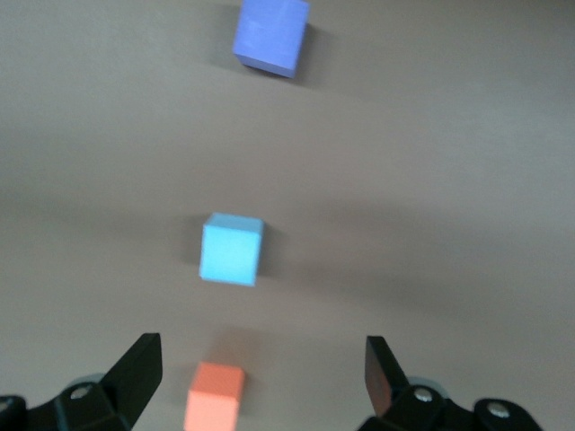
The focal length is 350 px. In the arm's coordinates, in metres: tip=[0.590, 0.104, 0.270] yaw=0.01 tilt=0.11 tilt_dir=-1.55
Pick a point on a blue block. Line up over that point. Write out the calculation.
Blue block: pixel (270, 24)
Spot straight below the gripper: (278, 214)
Gap right in the picture ≈ -0.001 m
Gap up in the picture ≈ 0.199 m
Picture right, in the arm's axes = (cos(yaw), sin(yaw)) = (cos(0.01), sin(0.01)) = (1.000, 0.010)
Picture up, in the arm's axes = (-sin(yaw), cos(yaw)) = (-0.010, 1.000)
Move = gap right * picture right + gap up * picture up = -0.001 * (1.000, 0.010) + 0.199 * (-0.010, 1.000) = (-0.003, 0.199) m
Goal = tip + move = (0.590, 0.104) + (-0.003, 0.199) = (0.587, 0.303) m
Distance to move = sqrt((-0.003)^2 + 0.199^2) = 0.199 m
Lined up before moving (within 0.02 m)? 0.199 >= 0.02, so no
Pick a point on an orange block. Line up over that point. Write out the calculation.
Orange block: pixel (214, 394)
Spot straight below the gripper: (278, 214)
Gap right in the picture ≈ -0.085 m
Gap up in the picture ≈ -0.220 m
Picture right, in the arm's axes = (cos(yaw), sin(yaw)) = (cos(0.01), sin(0.01)) = (1.000, 0.010)
Picture up, in the arm's axes = (-sin(yaw), cos(yaw)) = (-0.010, 1.000)
Move = gap right * picture right + gap up * picture up = -0.085 * (1.000, 0.010) + (-0.220) * (-0.010, 1.000) = (-0.083, -0.221) m
Goal = tip + move = (0.590, 0.104) + (-0.083, -0.221) = (0.507, -0.117) m
Distance to move = sqrt((-0.083)^2 + (-0.221)^2) = 0.236 m
Lined up before moving (within 0.02 m)? 0.236 >= 0.02, so no
